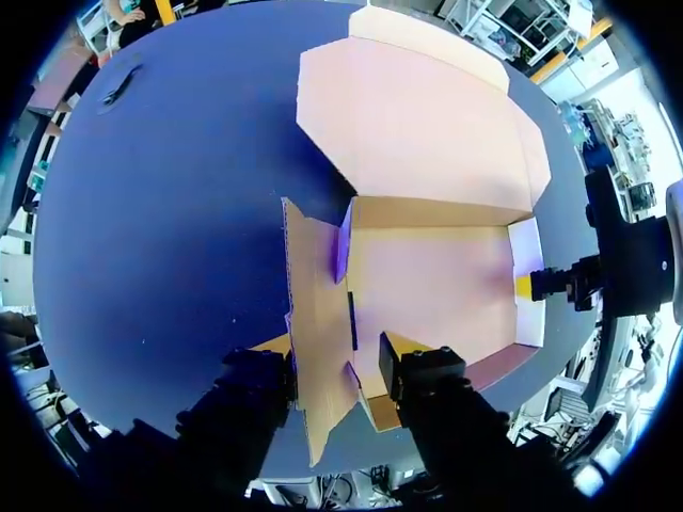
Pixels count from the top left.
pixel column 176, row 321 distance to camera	13.5 centimetres
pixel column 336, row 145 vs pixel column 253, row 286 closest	pixel column 336, row 145
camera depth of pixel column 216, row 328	14.1 centimetres
